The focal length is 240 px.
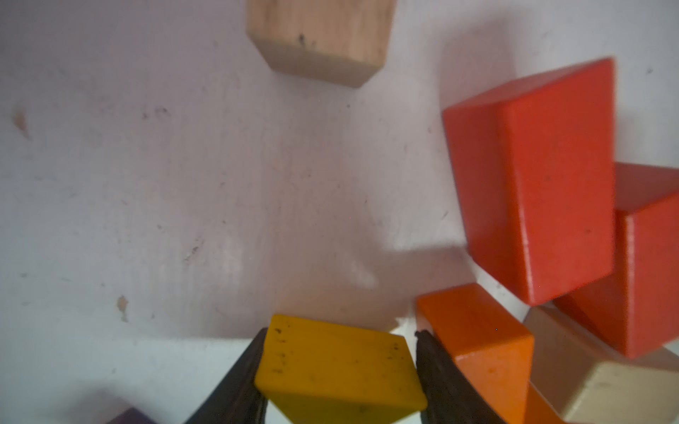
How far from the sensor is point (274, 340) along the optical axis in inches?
3.25

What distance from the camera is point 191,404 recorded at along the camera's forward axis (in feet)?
0.35

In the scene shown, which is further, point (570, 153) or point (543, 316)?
point (543, 316)

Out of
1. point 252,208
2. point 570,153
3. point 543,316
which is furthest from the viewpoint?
point 543,316

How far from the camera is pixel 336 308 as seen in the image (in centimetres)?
9.9

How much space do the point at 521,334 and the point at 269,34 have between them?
0.11 m

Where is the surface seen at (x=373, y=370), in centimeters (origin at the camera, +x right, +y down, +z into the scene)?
(1.1, 5.1, 8.0)

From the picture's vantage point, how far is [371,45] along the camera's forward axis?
0.174 feet

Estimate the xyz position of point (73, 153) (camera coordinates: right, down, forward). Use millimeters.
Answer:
(-82, -16, 73)

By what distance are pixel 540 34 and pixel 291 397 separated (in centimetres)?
13.1

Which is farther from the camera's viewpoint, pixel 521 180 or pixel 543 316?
pixel 543 316

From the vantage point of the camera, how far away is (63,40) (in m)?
0.07

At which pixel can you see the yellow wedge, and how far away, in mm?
[340,370], 78 mm

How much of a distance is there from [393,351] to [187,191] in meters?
0.09

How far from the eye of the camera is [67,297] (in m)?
0.09

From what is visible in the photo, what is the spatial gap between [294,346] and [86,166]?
8.6cm

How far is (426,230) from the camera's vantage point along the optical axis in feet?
0.31

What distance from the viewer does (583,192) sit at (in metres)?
0.07
